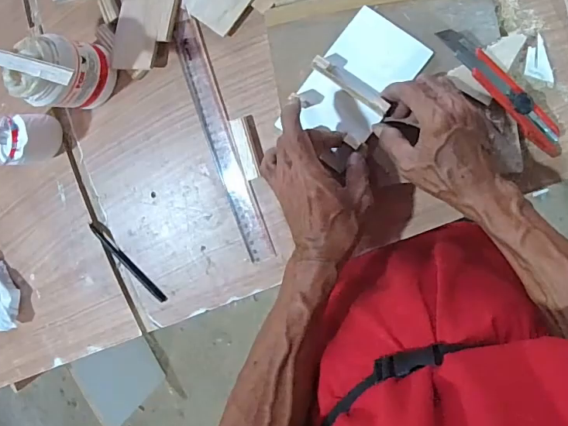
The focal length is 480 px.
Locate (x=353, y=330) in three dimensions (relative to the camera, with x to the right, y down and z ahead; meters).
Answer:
(0.061, 0.104, 0.411)

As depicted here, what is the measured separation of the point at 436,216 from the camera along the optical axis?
0.490 meters

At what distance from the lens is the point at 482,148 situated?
1.284ft

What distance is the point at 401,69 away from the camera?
0.447 meters

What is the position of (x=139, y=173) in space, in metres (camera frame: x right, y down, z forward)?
(-0.176, -0.050, 0.561)

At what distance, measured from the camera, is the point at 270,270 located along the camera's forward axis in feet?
1.765

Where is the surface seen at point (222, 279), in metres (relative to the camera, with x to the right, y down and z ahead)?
(-0.073, 0.077, 0.553)

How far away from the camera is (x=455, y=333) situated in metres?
0.349

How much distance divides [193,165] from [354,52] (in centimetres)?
22.0

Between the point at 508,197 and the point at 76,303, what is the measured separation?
21.81 inches

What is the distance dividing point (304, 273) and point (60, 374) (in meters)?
1.630

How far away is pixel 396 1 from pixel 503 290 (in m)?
0.305

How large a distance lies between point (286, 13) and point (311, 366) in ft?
1.155

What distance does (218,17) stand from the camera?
0.501 metres

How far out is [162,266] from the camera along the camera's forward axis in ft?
1.873

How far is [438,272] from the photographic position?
429 mm

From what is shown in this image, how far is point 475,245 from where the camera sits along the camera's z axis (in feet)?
1.591
